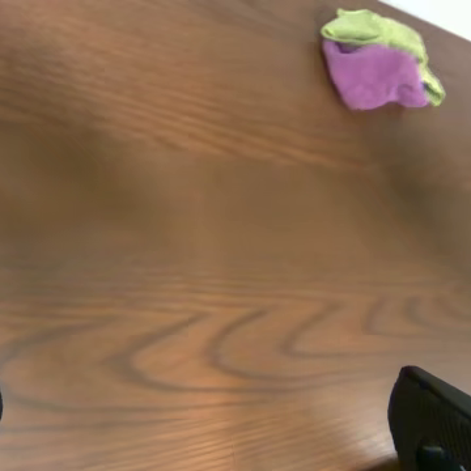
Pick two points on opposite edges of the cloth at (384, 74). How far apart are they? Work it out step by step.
Real span ≈ 13.4 cm
Edge pixels: (330, 74), (418, 74)
Span in the image = 418 − 330 = 88 px
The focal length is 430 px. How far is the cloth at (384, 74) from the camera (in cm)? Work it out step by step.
Distance = focal length × real span ÷ span in the image = 430 × 13.4 ÷ 88 = 65.5 cm
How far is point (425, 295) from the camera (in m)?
0.623
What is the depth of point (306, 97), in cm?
59.6
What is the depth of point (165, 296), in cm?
41.9
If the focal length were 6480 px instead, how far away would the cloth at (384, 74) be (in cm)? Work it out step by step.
Distance = focal length × real span ÷ span in the image = 6480 × 13.4 ÷ 88 = 986.7 cm
